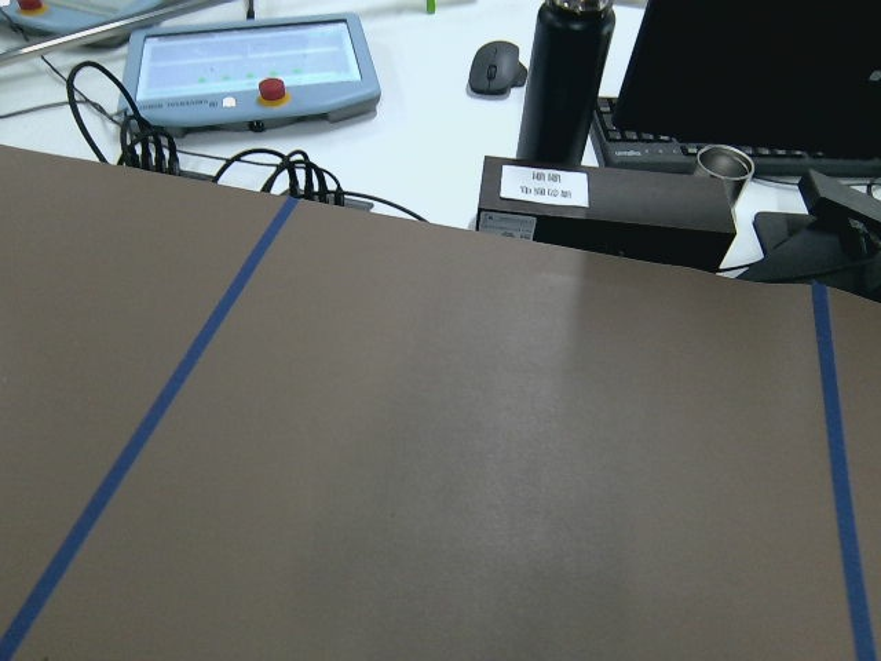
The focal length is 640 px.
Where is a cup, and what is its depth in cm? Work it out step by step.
Position in the image: (720, 161)
Edge pixels: (702, 149), (744, 185)
Size in the image = sqrt((744 - 702)^2 + (185 - 149)^2) = 55 px
Real size: about 5.9 cm
Distance = focal length * real size / size in the image = 640 * 5.9 / 55 = 68.7 cm
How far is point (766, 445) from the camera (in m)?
0.38
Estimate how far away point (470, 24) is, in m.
0.92
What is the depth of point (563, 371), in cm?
40.9
